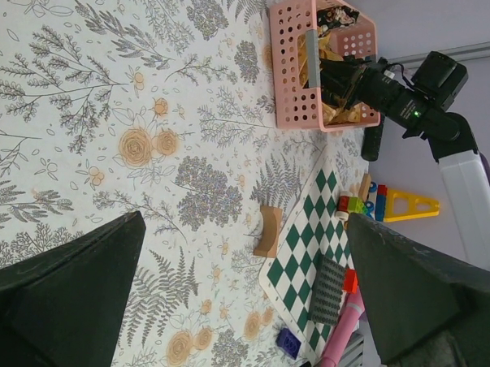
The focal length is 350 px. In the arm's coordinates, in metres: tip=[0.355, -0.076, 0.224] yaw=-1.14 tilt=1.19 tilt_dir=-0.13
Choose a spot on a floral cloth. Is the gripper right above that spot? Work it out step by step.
Floral cloth: at (94, 78)
Where the gripper would land: (30, 203)
Offset right in the picture ≈ 0.050 m
Offset up in the picture ≈ 0.114 m
Picture right, in the arm's axes = (cos(yaw), sin(yaw)) = (cos(-1.14), sin(-1.14)) = (0.418, -0.909)
Picture up, in the arm's axes = (-sin(yaw), cos(yaw)) = (0.909, 0.418)
Move = offset right × picture right + offset up × picture up = 0.050 × (0.418, -0.909) + 0.114 × (0.909, 0.418) = (0.125, 0.002) m
Goal = tip + move = (0.355, -0.076) + (0.125, 0.002) = (0.480, -0.074) m
Length of the move = √(0.125² + 0.002²) = 0.125 m
Lined up (within 0.02 m)? 0.125 ≥ 0.02, so no
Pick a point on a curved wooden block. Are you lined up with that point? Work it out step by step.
Curved wooden block: at (266, 249)
Where the gripper would land: (30, 203)
Offset right in the picture ≈ 0.319 m
Offset up in the picture ≈ -0.077 m
Picture right, in the arm's axes = (cos(yaw), sin(yaw)) = (cos(-1.14), sin(-1.14)) = (0.418, -0.909)
Picture up, in the arm's axes = (-sin(yaw), cos(yaw)) = (0.909, 0.418)
Move = offset right × picture right + offset up × picture up = 0.319 × (0.418, -0.909) + (-0.077) × (0.909, 0.418) = (0.063, -0.322) m
Goal = tip + move = (0.355, -0.076) + (0.063, -0.322) = (0.418, -0.398) m
Length of the move = √(0.063² + (-0.322)²) = 0.328 m
Lined up (within 0.02 m)? 0.328 ≥ 0.02, so no
